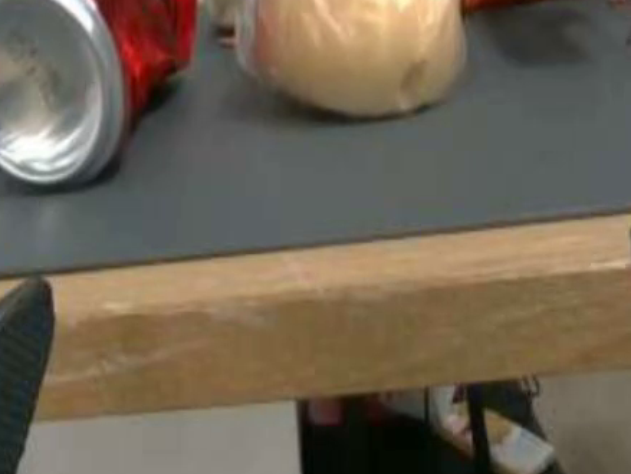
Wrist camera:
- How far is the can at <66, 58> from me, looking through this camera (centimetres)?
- ~20.6 cm.
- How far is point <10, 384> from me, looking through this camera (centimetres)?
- ~10.1 cm.
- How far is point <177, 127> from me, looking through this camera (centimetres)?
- ~27.2 cm.
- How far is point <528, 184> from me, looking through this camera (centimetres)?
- ~19.6 cm.
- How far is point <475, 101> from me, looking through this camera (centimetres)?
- ~26.5 cm.
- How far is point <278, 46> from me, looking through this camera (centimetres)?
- ~25.4 cm.
